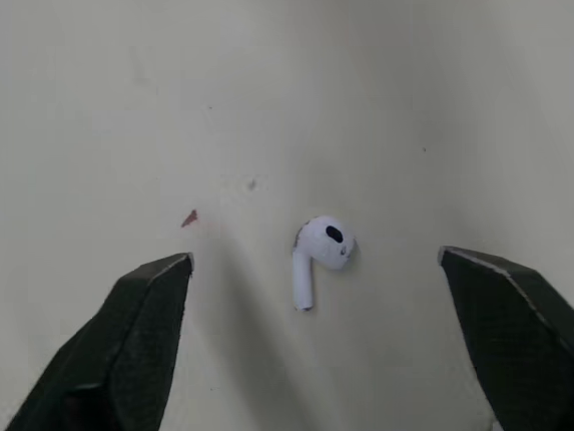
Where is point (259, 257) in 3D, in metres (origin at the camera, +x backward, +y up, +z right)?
(-0.126, -0.013, -0.009)

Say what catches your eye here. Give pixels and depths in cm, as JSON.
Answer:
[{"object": "earbud", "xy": [321, 245], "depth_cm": 12.2}]

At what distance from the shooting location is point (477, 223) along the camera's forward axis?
12.1 centimetres

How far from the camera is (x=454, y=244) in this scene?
0.121m

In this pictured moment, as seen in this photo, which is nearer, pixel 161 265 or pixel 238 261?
pixel 161 265

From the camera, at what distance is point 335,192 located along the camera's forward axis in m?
0.124

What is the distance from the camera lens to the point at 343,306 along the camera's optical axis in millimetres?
124

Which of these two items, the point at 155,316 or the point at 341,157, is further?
the point at 341,157

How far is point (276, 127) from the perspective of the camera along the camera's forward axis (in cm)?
12.6

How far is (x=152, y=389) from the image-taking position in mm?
72

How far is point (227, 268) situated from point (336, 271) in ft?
0.114

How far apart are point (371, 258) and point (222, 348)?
56mm

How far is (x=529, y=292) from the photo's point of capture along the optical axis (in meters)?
0.069

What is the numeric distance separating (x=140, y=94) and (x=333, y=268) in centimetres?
8.3

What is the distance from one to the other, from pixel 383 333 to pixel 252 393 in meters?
0.046

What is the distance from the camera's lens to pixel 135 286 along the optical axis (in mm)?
75

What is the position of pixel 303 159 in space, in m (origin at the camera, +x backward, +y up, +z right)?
(-0.125, 0.018, 0.005)
